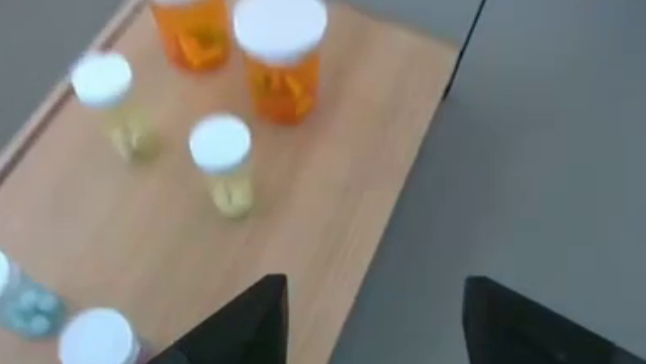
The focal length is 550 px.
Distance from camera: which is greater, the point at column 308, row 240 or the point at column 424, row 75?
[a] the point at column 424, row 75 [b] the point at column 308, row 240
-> a
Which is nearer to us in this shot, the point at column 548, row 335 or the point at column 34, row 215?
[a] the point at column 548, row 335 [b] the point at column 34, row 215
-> a
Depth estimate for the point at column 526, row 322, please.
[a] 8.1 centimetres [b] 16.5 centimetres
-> a
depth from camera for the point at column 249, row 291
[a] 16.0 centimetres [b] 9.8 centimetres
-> b
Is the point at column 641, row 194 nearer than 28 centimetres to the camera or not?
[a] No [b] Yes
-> a
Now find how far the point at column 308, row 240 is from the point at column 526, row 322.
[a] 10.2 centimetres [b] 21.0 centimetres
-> b
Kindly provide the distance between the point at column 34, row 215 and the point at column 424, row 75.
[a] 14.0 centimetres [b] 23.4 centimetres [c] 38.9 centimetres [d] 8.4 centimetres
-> b
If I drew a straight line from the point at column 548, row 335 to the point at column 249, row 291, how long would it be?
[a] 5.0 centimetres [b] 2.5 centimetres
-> a
